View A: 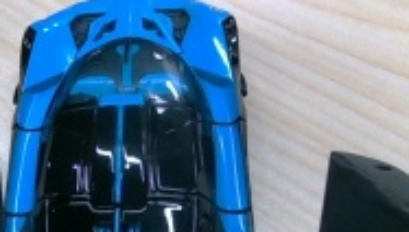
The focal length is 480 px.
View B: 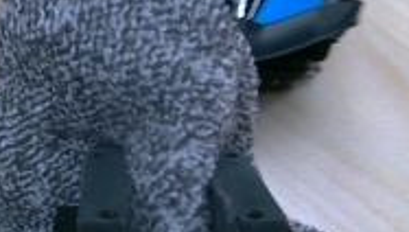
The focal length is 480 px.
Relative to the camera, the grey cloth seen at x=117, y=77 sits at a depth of 0.088m.
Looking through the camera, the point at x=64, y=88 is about 0.089m away.
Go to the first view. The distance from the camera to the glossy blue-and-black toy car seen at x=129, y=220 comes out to 0.103m.
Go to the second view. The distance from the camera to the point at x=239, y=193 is 0.079m.
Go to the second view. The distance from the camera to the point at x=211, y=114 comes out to 0.087m.
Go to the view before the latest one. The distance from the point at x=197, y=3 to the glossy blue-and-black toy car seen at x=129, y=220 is 0.082m.
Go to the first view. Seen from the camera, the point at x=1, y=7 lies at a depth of 0.186m.
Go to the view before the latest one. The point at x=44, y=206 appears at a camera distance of 0.093m.
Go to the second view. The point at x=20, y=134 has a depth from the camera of 0.089m.
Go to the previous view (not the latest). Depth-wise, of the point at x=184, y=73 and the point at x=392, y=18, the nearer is the point at x=184, y=73.
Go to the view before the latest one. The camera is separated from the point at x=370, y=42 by 0.178m.
